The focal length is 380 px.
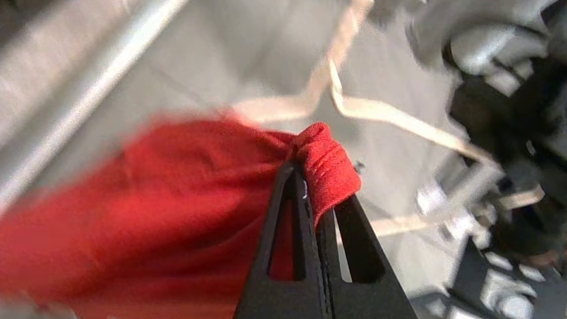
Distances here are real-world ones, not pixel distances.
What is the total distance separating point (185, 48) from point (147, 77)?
6.79 inches

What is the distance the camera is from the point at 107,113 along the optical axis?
1086 millimetres

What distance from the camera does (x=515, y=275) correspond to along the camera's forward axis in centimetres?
56.7

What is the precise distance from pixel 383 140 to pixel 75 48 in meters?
0.956

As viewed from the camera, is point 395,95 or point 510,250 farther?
point 395,95

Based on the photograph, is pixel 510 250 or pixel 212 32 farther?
pixel 212 32

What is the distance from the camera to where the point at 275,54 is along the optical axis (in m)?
1.355

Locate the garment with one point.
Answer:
[134, 213]

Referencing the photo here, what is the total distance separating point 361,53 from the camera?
1487 mm

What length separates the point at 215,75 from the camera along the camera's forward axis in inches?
49.06

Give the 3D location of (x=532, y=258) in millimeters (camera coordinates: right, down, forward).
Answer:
(363, 145, 548)

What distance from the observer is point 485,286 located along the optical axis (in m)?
0.564

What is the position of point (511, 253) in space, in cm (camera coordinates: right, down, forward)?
(34.0, 14.0, 56.1)

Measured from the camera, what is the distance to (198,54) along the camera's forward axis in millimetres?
1273

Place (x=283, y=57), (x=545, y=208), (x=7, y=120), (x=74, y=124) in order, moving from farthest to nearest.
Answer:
(x=283, y=57)
(x=74, y=124)
(x=7, y=120)
(x=545, y=208)

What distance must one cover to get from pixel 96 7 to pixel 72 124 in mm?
306

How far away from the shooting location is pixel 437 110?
1.478 meters

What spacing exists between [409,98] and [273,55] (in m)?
0.538
